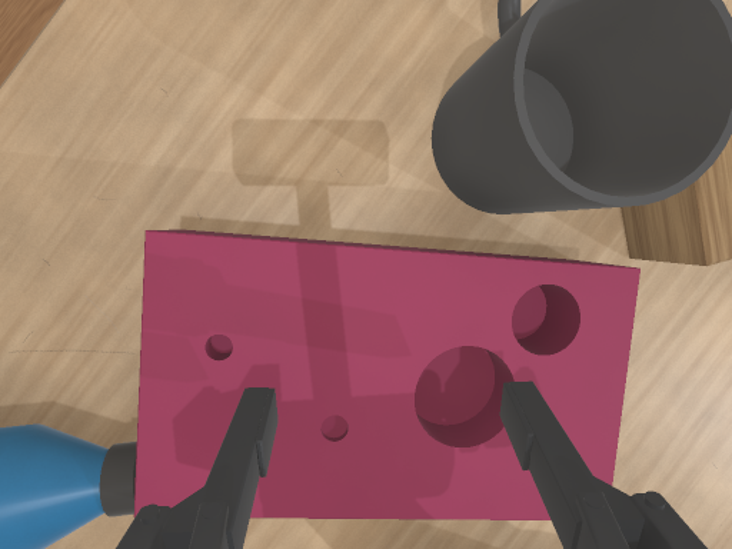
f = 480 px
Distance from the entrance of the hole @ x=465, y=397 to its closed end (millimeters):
23
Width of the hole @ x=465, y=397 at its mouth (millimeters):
43
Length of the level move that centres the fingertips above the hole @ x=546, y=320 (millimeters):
73
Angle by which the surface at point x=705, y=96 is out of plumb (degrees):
0
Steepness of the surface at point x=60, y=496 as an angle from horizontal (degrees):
28
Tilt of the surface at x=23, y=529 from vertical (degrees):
62
